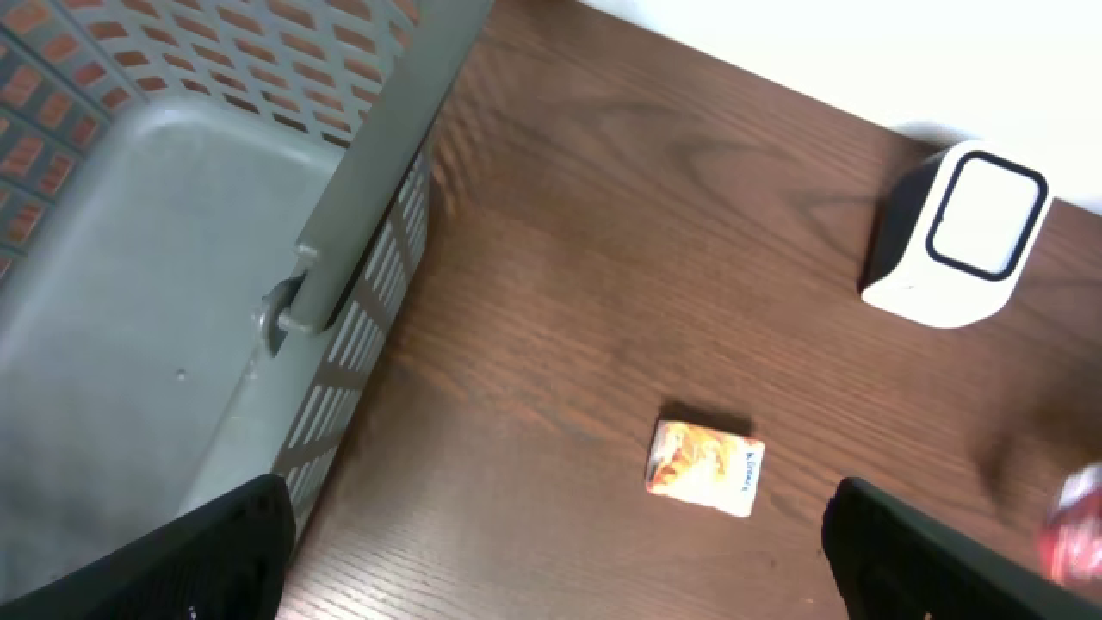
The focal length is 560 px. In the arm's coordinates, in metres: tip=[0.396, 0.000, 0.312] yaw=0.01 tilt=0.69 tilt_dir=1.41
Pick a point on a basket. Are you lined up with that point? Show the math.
Basket: pixel (216, 121)
Spot straight below the gripper: (489, 454)
Gap right in the picture ≈ -0.210 m
Gap up in the picture ≈ 0.236 m
Picture right, in the arm's axes = (cos(yaw), sin(yaw)) = (cos(0.01), sin(0.01)) = (1.000, 0.010)
Picture up, in the arm's axes = (-sin(yaw), cos(yaw)) = (-0.010, 1.000)
Move = gap right × picture right + gap up × picture up = -0.210 × (1.000, 0.010) + 0.236 × (-0.010, 1.000) = (-0.212, 0.234) m
New position = tip + move = (0.396, 0.000) + (-0.212, 0.234) = (0.184, 0.234) m
Distance to move = √((-0.212)² + 0.234²) = 0.316 m
Lined up (within 0.02 m)? 0.316 ≥ 0.02, so no
